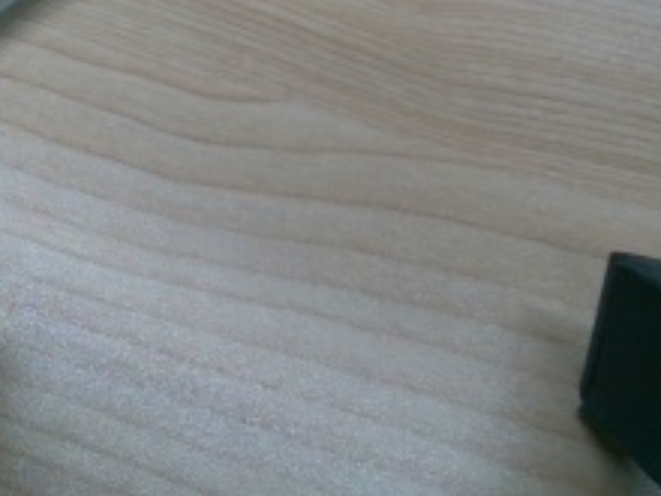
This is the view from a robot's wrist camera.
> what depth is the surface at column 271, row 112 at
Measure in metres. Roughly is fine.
approximately 0.12 m
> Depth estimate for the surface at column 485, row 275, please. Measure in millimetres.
approximately 112 mm
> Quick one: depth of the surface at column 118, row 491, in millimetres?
approximately 89 mm
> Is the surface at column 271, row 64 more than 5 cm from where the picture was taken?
yep
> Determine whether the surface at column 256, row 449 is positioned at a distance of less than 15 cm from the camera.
yep
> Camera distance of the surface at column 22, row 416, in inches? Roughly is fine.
approximately 4 in
